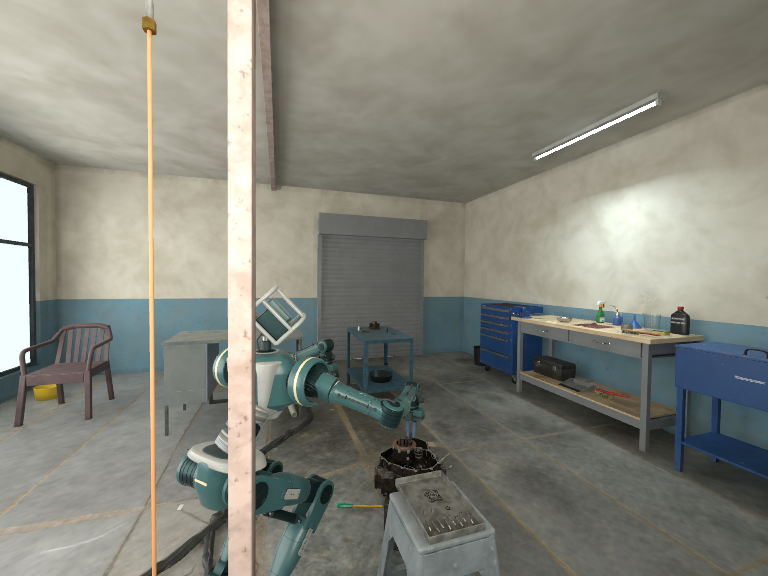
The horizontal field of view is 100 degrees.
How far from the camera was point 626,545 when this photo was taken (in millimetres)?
1595

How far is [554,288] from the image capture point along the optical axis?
13.059ft

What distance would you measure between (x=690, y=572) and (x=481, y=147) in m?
3.398

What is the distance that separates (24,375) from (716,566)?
486.2cm

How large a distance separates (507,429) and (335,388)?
7.385ft

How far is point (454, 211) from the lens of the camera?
5813 mm

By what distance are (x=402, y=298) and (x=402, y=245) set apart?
903 mm

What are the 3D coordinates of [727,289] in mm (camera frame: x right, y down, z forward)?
(2601, 11, 2447)

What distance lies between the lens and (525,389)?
3.870m

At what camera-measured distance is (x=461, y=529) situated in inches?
39.59

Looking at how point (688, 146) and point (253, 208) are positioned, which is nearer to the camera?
point (253, 208)

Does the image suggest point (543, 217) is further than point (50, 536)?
Yes

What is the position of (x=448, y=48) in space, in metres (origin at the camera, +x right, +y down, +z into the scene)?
(0.390, -1.449, 1.955)

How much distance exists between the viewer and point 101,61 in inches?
83.03

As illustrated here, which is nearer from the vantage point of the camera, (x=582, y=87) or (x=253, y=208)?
(x=253, y=208)

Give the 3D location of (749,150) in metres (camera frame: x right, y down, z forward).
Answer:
(2.641, -0.993, 2.335)

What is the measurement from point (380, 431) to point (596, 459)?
1.633 m

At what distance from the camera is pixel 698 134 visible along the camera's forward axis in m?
2.618

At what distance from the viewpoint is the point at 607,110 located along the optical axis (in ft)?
8.666

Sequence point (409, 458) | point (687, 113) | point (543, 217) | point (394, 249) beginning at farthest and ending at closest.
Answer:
point (394, 249) → point (543, 217) → point (687, 113) → point (409, 458)

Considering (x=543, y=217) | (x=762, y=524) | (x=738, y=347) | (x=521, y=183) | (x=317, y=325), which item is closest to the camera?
(x=762, y=524)

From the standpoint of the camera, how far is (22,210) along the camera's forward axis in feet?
11.962

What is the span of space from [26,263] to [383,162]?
14.031ft
